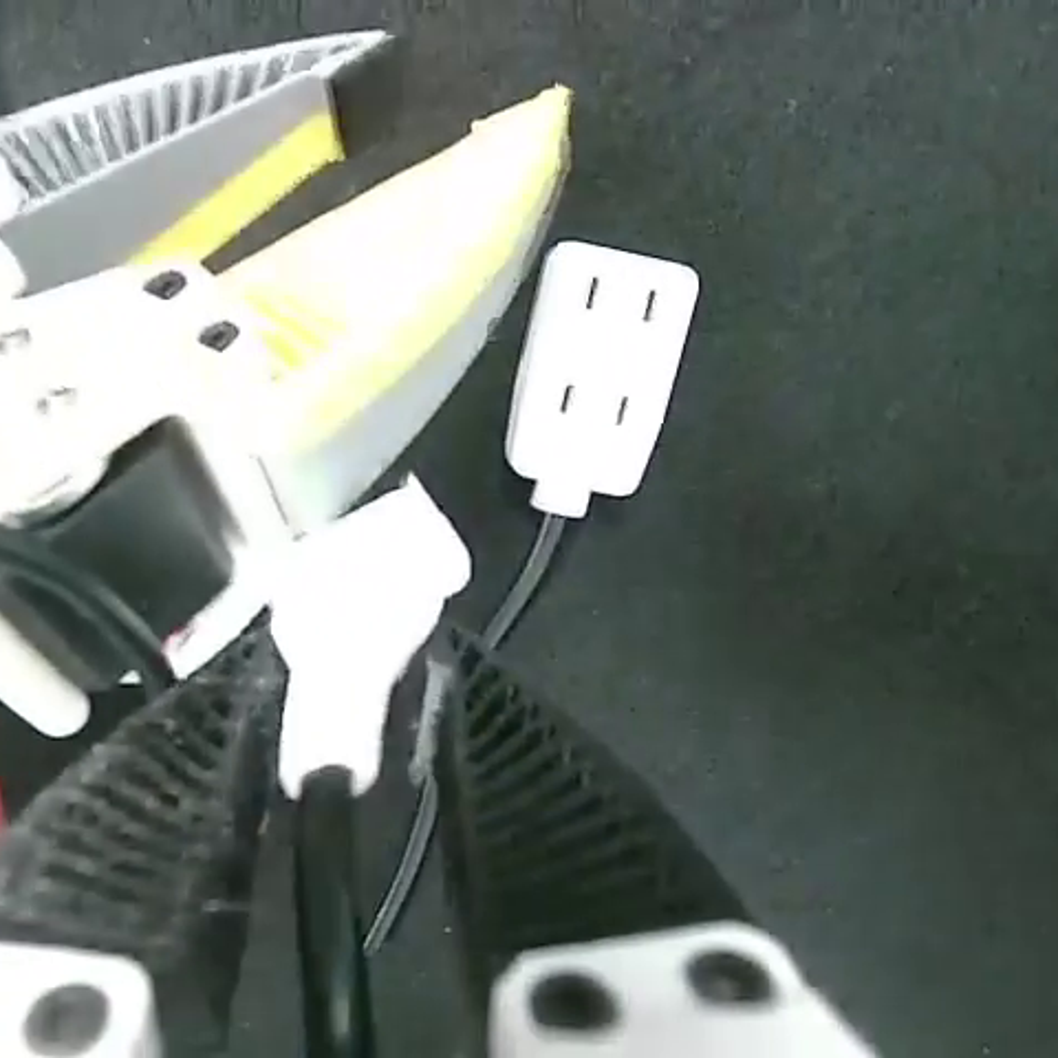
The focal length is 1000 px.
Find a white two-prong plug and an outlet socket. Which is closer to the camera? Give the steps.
White two-prong plug: at (362, 583), depth ≈ 13.0 cm
Outlet socket: at (598, 364), depth ≈ 21.2 cm
Depths: 13.0 < 21.2
Closer: white two-prong plug
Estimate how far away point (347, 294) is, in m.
0.129
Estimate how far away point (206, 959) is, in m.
0.085
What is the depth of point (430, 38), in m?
0.212
